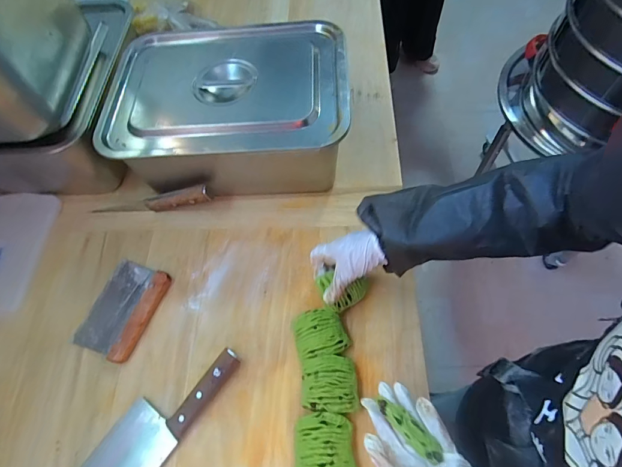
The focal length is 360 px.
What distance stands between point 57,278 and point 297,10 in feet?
2.761

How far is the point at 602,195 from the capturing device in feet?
1.091

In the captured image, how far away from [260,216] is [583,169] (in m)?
0.459

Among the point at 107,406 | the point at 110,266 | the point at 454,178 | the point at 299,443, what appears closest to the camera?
the point at 299,443

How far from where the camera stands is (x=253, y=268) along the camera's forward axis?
23.02 inches

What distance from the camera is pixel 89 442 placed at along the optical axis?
0.498 metres

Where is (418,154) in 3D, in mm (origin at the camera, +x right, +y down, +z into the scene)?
(509, -372, 1703)

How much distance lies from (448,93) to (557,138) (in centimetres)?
103.5

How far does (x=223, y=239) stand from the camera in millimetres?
624

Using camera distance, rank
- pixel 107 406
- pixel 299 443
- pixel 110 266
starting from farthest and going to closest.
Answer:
1. pixel 110 266
2. pixel 107 406
3. pixel 299 443

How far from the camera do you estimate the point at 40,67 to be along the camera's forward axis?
511 mm

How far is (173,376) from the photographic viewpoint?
1.726ft

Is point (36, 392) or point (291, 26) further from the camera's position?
point (291, 26)

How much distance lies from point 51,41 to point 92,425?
0.560 metres

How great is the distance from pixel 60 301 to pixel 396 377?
54.7 centimetres

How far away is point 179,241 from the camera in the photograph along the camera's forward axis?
636mm

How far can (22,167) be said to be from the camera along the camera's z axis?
2.018 ft

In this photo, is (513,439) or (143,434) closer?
(513,439)

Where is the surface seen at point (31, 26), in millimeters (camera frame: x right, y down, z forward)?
(-382, -283, 495)

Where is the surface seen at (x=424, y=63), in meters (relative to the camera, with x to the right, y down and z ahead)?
(0.608, -0.907, 1.929)

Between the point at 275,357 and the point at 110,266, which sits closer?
the point at 275,357

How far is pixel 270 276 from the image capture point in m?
0.578

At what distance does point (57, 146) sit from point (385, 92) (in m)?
0.611
